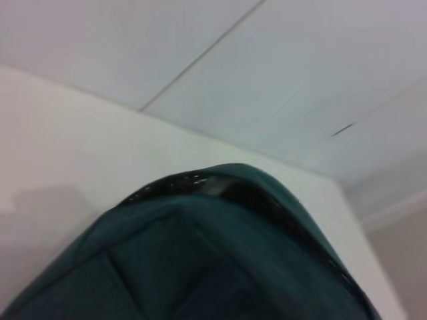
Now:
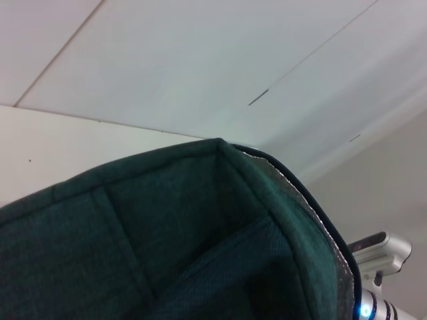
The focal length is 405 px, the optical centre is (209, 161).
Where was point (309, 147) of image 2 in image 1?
[383, 189]
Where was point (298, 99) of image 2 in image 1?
[379, 139]
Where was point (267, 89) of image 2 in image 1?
[351, 125]
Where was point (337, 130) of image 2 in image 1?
[415, 176]
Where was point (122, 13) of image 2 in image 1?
[238, 45]
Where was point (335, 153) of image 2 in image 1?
[409, 201]
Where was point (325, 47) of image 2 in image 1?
[414, 92]
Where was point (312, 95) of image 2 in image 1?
[394, 136]
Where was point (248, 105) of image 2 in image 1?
[330, 138]
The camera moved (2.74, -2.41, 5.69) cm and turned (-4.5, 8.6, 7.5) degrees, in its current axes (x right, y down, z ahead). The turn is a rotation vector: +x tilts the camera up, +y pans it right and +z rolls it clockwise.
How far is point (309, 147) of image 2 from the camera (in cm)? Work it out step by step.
Same point in image 1: (383, 189)
Lens distortion: small
With the camera's turn undone = (383, 189) rotated by (4.5, -8.6, -7.5) degrees = (315, 139)
Disparity in y = 139 - 147 = -8 px, too small to triangulate
Depth: about 114.0 cm
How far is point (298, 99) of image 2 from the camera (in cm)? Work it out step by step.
Same point in image 1: (379, 139)
Lens distortion: small
With the camera's turn undone = (379, 139) rotated by (4.5, -8.6, -7.5) degrees = (306, 91)
Disparity in x = 306 - 298 = 8 px, too small to triangulate
Depth: about 79.0 cm
